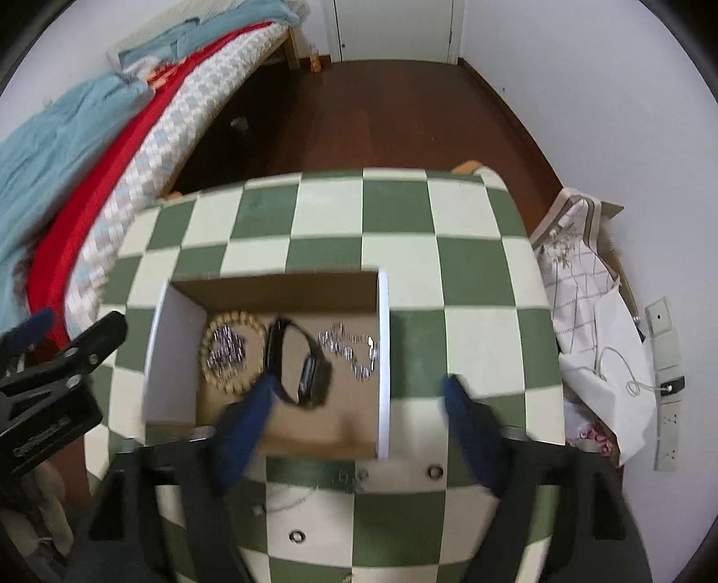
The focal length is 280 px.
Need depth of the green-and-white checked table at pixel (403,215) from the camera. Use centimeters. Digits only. 28.2
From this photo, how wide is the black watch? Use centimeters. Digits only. 5.4
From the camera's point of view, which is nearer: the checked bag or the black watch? black watch
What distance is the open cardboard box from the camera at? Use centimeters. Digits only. 19.6
